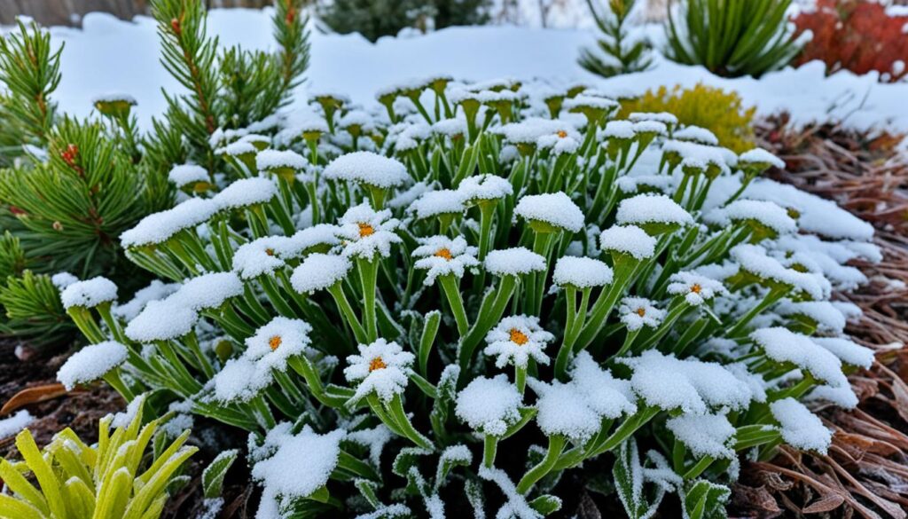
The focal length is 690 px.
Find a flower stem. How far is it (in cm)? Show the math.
Pixel: (542, 465)
Endpoints: (520, 492), (564, 437)
Apparent size = √((564 - 520)² + (492 - 437)²) = 70 px
Real size ≈ 4.2 cm
Depth = focal length · real size / apparent size = 690 · 4.2 / 70 = 41.4 cm
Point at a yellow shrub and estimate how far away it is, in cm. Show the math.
Pixel: (701, 112)
Endpoints: (625, 101), (752, 126)
Apparent size = √((752 - 625)² + (126 - 101)²) = 129 px
Real size ≈ 17.1 cm
Depth = focal length · real size / apparent size = 690 · 17.1 / 129 = 91.5 cm
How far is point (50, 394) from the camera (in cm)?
56.9
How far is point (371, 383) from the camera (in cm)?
36.7
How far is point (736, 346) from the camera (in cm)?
54.2
